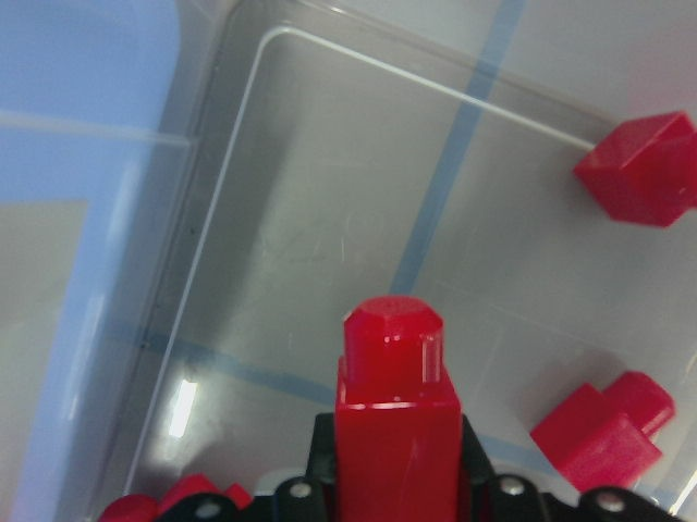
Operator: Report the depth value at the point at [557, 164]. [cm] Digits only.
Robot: 21.9
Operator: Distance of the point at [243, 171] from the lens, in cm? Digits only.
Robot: 21.6
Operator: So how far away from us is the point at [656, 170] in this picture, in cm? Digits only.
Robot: 18.0
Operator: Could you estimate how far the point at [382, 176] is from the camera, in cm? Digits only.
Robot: 21.8
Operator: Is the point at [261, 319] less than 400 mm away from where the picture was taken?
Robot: yes
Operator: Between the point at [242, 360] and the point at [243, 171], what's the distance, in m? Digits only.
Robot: 0.086
